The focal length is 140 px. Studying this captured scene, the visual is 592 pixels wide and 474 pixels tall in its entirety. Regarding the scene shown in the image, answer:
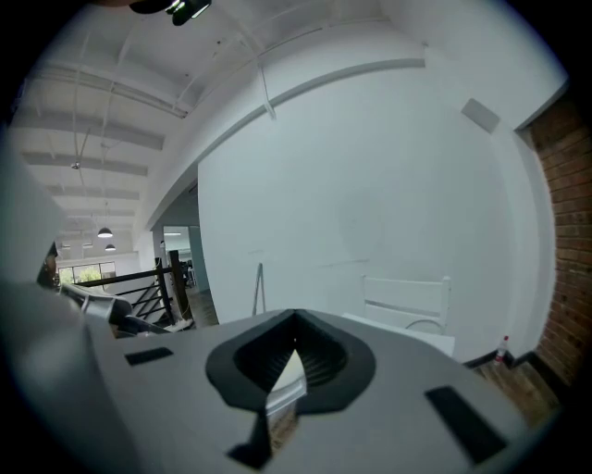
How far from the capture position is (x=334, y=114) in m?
0.67

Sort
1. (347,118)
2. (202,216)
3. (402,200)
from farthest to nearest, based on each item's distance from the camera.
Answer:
(202,216) > (347,118) > (402,200)

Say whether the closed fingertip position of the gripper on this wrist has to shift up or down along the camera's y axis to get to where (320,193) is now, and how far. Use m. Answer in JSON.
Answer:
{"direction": "up", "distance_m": 0.299}

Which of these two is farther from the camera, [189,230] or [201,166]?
[189,230]

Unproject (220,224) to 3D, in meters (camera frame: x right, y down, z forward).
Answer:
(-0.642, -0.116, 1.087)

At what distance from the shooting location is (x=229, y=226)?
1.04 metres

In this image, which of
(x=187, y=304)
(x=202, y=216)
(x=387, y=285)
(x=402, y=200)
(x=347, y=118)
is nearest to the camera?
(x=387, y=285)

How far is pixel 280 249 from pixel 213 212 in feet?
2.52

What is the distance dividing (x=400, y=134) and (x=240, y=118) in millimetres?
1178

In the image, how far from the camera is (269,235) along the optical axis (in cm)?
87.9

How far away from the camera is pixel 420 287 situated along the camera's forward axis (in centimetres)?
36.1

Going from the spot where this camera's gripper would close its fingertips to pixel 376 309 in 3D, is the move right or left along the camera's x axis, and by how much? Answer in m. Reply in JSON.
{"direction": "right", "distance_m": 0.339}

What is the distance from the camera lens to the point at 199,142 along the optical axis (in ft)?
3.90

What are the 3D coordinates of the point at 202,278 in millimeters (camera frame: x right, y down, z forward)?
(-3280, 1380, 4203)

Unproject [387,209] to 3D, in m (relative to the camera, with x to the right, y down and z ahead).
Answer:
(0.432, -0.137, 0.595)

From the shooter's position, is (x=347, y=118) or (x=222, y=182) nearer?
(x=347, y=118)

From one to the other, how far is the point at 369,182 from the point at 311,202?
32.1 centimetres

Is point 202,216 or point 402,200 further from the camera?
point 202,216

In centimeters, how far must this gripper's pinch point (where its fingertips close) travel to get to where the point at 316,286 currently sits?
69.9

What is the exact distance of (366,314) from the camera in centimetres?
54.1

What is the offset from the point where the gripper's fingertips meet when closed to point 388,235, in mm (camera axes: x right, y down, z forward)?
(442, -66, 492)

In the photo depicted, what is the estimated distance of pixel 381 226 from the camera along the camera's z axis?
610 mm

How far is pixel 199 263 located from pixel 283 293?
471.7 cm

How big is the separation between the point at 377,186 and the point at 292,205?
46.9 centimetres

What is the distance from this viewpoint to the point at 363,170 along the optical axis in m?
0.63

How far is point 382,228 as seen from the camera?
1.995 feet

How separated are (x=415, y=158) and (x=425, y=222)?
12.70 inches
